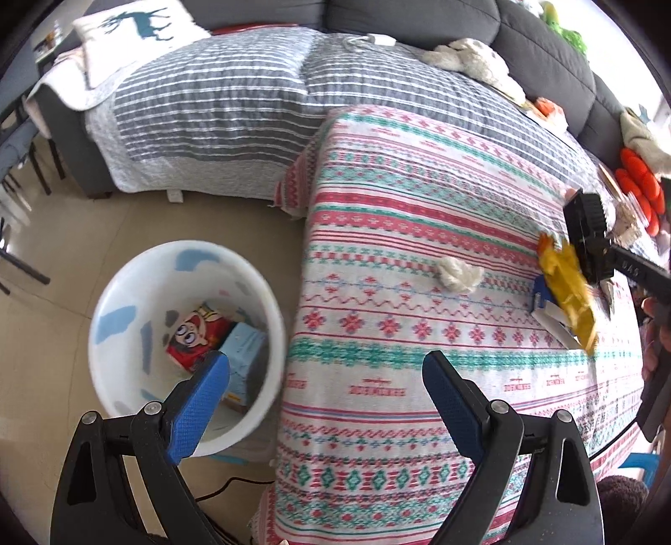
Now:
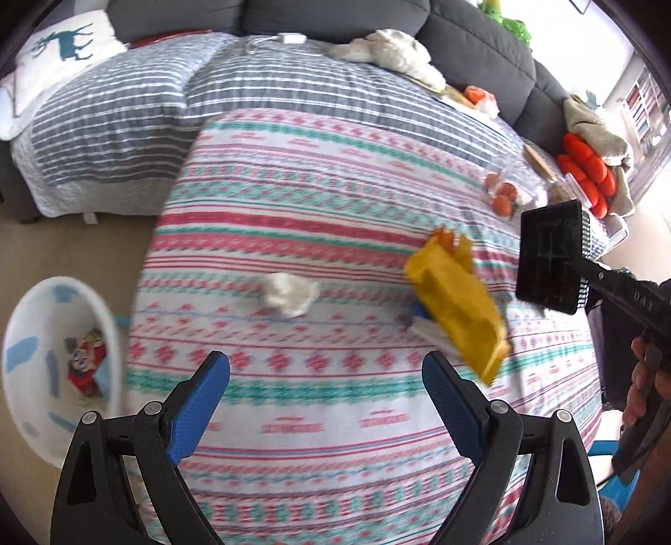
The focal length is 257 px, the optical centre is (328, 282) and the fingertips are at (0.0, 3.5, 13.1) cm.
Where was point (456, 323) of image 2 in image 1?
[572, 308]
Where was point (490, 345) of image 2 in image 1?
[591, 326]
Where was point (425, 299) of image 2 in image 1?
[553, 288]
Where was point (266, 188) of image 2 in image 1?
[416, 182]
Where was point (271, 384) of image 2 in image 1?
[446, 352]
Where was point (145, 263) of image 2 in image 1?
[312, 236]
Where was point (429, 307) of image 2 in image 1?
[556, 294]
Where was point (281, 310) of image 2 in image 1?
[455, 288]
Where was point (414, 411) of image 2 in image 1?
[534, 381]
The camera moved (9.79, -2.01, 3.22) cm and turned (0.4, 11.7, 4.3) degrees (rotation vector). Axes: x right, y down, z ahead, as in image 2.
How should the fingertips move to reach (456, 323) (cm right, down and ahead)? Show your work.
Match in image 1: (572, 308)
Lens distortion: too large to triangulate
Depth: about 17.0 cm
Right of the camera: about 9.4 cm
Down from the camera: about 3.0 cm
Offset = (right, down, depth) - fingertips = (9.4, 3.0, 17.0) - (0.0, 3.5, 13.1) = (9.4, -0.5, 3.9) cm
If I closed now, would that point be between the fingertips? no
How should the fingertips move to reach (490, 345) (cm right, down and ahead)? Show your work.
Match in image 1: (591, 326)
Lens distortion: large, but it has little effect on this depth
With the camera's turn undone = (591, 326) rotated by (-0.4, -11.7, -4.3) degrees = (503, 306)
Parallax in y = 306 - 345 = -39 px
Pixels from centre = 306 - 282 = 24 px
Depth = (focal length * move down - pixels from centre * move ahead) / parallax = (257 * (-2.01) - 24 * 3.22) / (-39) = (-516.57 - 77.28) / (-39) = -593.85 / (-39) = 15.2 cm
Right of the camera: about 11.5 cm
Down from the camera: about 4.4 cm
Offset = (right, down, depth) - fingertips = (11.5, 4.4, 15.2) - (0.0, 3.5, 13.1) = (11.5, 0.9, 2.1) cm
If I closed now, would that point be between the fingertips? no
